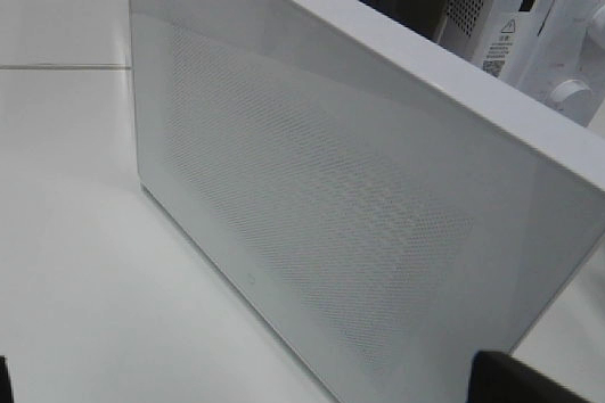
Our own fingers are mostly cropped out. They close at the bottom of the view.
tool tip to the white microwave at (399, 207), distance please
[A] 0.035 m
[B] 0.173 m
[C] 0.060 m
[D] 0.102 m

[B]

